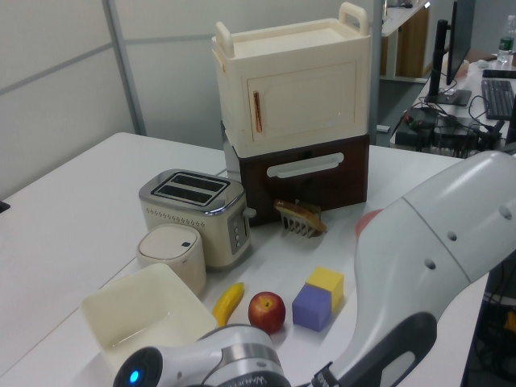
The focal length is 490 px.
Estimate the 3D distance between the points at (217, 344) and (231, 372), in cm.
3.9
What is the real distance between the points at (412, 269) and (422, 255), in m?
0.016
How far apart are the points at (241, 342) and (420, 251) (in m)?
0.212
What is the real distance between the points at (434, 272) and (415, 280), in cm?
2.0
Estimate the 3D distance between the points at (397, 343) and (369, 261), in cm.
8.0
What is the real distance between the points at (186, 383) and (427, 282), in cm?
26.1
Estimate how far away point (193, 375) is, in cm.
50.5
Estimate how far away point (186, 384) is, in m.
0.505
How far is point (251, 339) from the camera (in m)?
0.536
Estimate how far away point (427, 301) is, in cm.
45.2
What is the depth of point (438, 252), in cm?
45.4
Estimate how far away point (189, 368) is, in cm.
50.4
